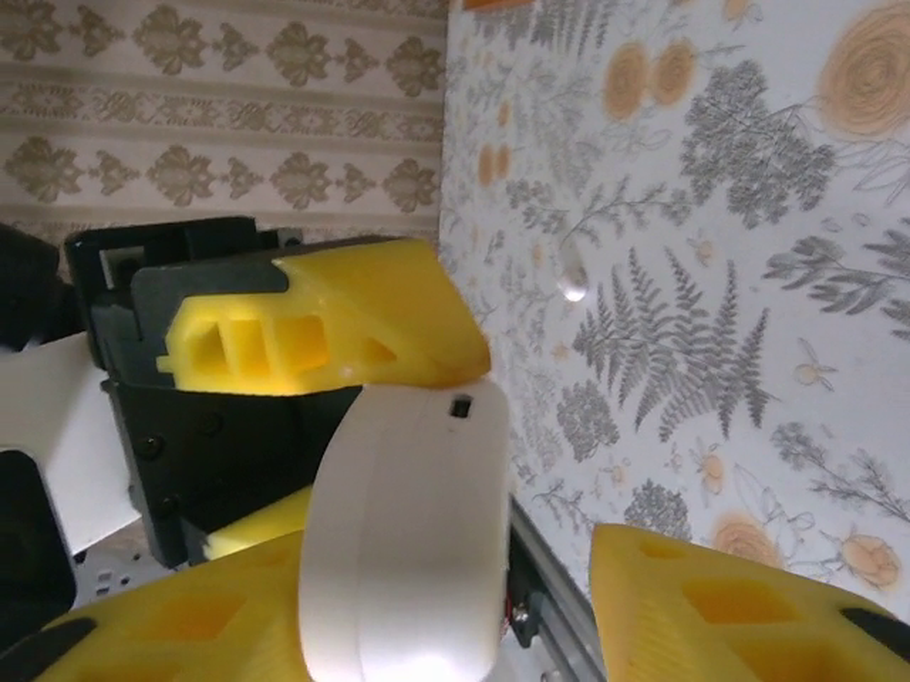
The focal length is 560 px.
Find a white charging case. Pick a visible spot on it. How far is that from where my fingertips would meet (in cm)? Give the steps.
Where the fingertips would meet: pixel (466, 551), depth ≈ 9.3 cm
White charging case: pixel (405, 539), depth ≈ 6.9 cm
Forward = object depth - fingertip depth = 6.9 - 9.3 = -2.4 cm
Right of the fingertips ≈ -0.8 cm
Down from the fingertips ≈ -1.1 cm
Total distance = √(forward² + right² + down²) = √((-2.4)² + (-0.8)² + (-1.1)²) = 2.8 cm
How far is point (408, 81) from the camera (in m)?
0.682
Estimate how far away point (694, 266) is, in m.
0.261
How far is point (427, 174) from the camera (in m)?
0.724
